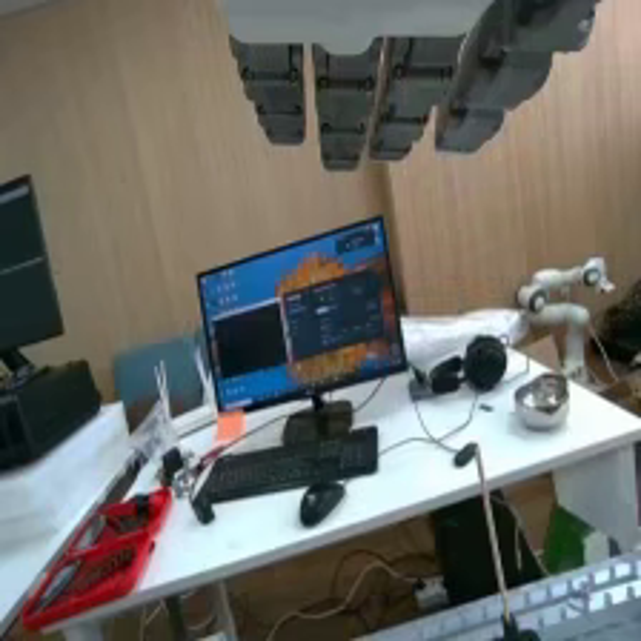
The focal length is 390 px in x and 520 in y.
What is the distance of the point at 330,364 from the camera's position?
1088 mm

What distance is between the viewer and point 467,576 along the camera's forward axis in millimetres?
1019

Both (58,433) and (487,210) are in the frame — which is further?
(487,210)

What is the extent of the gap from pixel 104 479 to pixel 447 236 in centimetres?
220.1

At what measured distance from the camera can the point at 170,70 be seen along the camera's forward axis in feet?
8.52

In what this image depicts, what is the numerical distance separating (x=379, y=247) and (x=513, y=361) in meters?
0.48

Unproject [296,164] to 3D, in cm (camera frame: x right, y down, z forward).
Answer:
(-19.8, -80.8, 271.9)

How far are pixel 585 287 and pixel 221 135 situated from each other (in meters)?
2.65

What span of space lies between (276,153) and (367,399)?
74.45 inches

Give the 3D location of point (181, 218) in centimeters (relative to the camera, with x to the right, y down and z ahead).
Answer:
(-98.3, -51.9, 268.9)

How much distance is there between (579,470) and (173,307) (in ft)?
8.29

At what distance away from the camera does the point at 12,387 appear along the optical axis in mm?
1050

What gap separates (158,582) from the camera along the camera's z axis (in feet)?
2.43

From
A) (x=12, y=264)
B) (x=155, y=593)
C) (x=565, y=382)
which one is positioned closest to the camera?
(x=155, y=593)

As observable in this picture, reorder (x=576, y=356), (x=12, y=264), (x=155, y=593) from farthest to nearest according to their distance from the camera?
1. (x=576, y=356)
2. (x=12, y=264)
3. (x=155, y=593)

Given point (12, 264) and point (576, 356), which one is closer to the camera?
point (12, 264)

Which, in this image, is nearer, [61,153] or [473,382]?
[473,382]

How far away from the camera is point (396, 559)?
1.71 m

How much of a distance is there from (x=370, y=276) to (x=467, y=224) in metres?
1.79

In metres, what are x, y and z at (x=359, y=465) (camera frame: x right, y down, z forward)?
(0.077, 0.246, 0.876)

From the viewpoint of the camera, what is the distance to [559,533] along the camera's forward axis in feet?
4.28

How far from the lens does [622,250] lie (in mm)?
2732

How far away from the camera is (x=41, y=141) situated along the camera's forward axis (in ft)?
8.49
